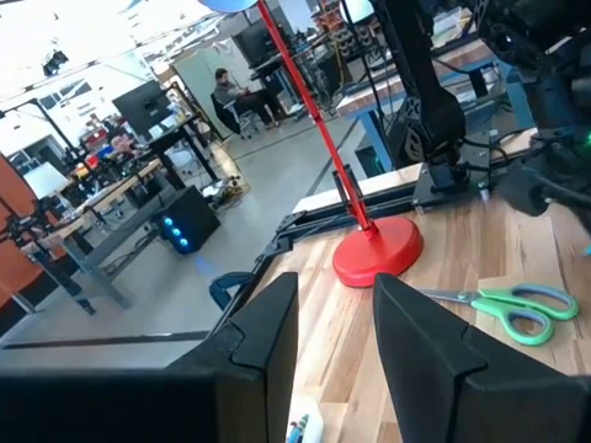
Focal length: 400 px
camera-to-point at (422, 305) distance ... 0.08 m
camera-to-point at (149, 348) distance ... 2.58 m
distance camera to the point at (116, 330) ... 3.10 m
the point at (26, 22) camera distance ... 4.52 m
